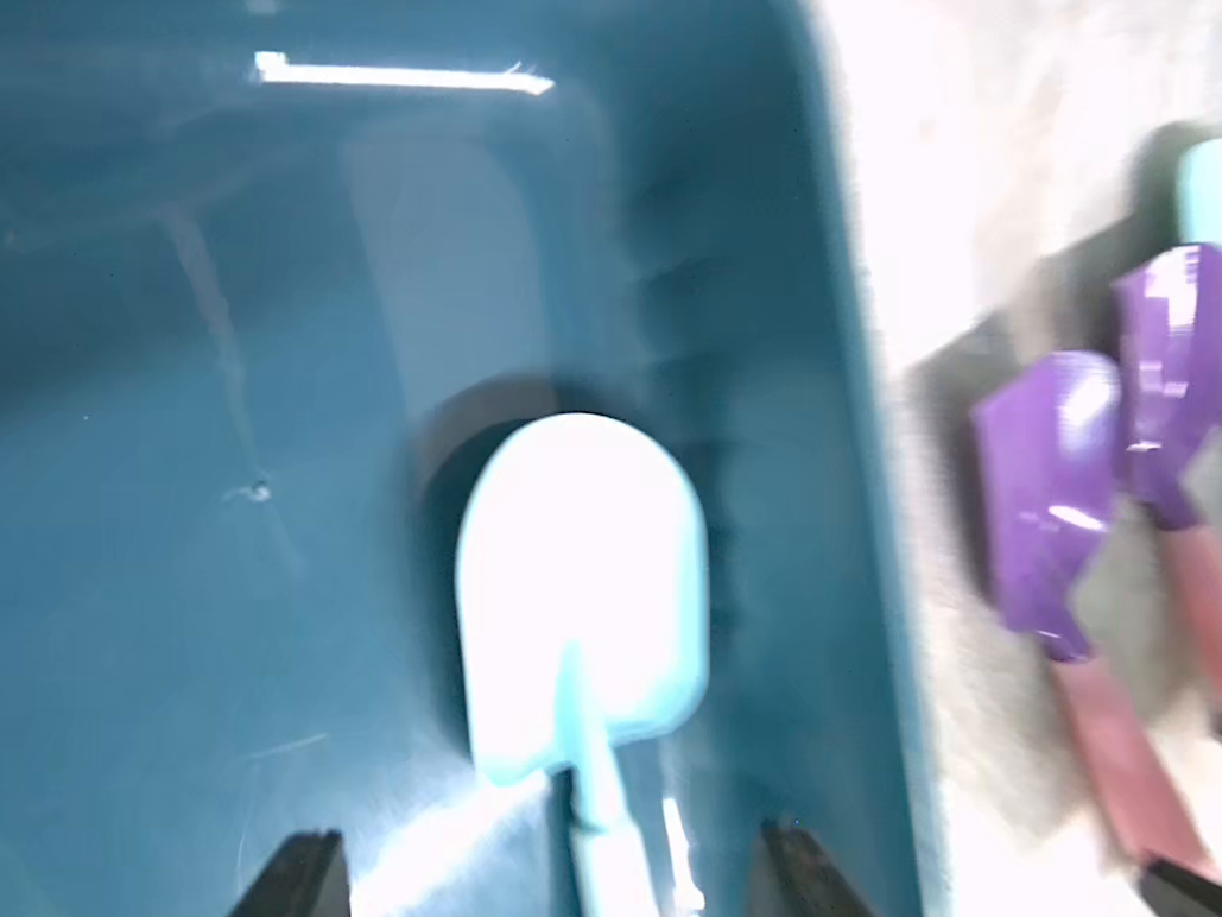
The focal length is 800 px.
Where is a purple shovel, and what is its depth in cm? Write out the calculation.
Pixel: (1052, 417)
Edge pixels: (1033, 366), (1125, 853)
Span in pixels = sqrt((1125 - 1033)**2 + (853 - 366)**2) = 496 px
True span ~ 17.5 cm
Depth = focal length * true span / span in pixels = 800 * 17.5 / 496 = 28.2 cm
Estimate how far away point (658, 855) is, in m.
0.220
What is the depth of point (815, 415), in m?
0.175
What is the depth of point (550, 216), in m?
0.207
